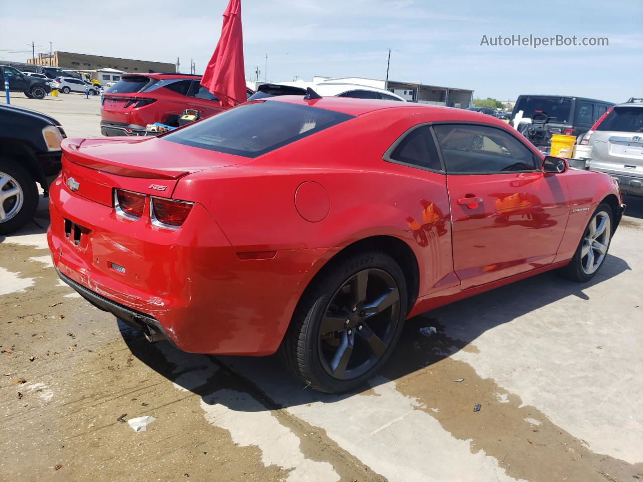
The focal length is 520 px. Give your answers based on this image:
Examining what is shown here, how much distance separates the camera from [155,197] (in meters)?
2.20

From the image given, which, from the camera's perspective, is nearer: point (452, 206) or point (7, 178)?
point (452, 206)

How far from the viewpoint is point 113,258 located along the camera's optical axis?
2350 millimetres

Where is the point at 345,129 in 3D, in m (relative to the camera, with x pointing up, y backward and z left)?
(0.59, -2.78, -0.13)

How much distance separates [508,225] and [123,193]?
7.93 ft

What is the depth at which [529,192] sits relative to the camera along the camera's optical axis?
12.0 ft

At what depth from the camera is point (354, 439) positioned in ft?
8.00

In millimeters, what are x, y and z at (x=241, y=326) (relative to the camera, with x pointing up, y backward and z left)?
(-379, -2316, 352)

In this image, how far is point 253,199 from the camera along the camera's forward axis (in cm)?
223

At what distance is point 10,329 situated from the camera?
10.4ft

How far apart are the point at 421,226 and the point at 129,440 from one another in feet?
5.86

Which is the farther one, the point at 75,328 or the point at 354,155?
the point at 75,328

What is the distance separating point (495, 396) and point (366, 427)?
832 millimetres

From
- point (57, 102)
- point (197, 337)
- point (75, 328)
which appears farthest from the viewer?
point (57, 102)

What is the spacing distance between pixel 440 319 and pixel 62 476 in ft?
8.68

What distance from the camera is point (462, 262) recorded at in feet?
10.7

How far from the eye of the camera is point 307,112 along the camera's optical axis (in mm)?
3027

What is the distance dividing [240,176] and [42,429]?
1445mm

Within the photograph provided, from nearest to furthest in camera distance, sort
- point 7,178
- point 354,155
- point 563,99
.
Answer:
point 354,155
point 7,178
point 563,99

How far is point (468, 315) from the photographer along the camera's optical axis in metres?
4.00

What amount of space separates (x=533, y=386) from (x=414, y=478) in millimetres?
1173

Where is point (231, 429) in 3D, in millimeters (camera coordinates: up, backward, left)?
(-879, -2445, 419)

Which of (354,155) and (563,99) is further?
(563,99)
